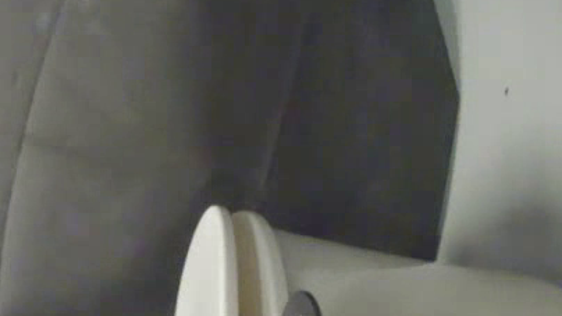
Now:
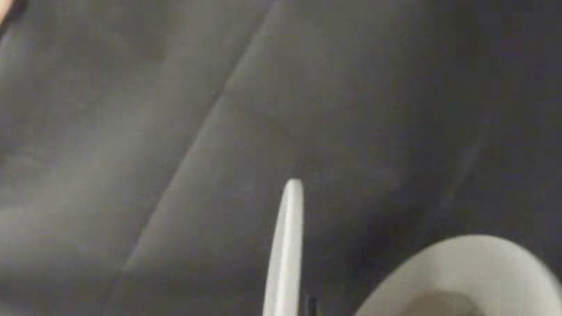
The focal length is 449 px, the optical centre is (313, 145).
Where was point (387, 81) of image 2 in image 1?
[166, 88]
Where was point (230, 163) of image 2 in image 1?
[48, 200]
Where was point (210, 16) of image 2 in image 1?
out of view
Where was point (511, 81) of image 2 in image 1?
[295, 57]
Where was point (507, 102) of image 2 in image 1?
[295, 79]
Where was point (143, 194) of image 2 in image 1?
out of view
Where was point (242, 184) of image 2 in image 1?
[67, 217]
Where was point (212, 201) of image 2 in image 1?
[44, 239]
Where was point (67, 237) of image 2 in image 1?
out of view
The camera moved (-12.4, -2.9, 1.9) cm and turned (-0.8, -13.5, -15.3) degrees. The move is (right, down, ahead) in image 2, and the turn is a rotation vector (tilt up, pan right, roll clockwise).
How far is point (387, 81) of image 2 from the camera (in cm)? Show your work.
Same point in image 1: (166, 88)
Lens distortion: too large to triangulate
Depth ≈ 57.8 cm
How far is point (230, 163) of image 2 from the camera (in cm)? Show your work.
Same point in image 1: (48, 200)
Lens distortion: too large to triangulate
Depth ≈ 56.6 cm
